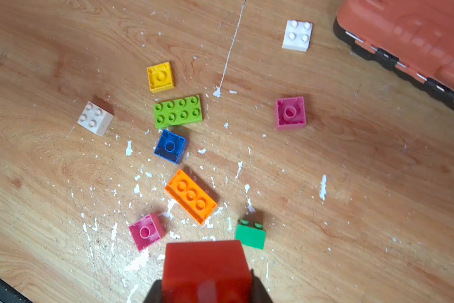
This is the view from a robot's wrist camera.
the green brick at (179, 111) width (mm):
33
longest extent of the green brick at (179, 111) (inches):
2.4
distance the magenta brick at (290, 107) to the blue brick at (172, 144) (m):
0.151
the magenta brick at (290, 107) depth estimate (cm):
28.4
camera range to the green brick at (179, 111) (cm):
31.4
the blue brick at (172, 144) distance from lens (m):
0.304
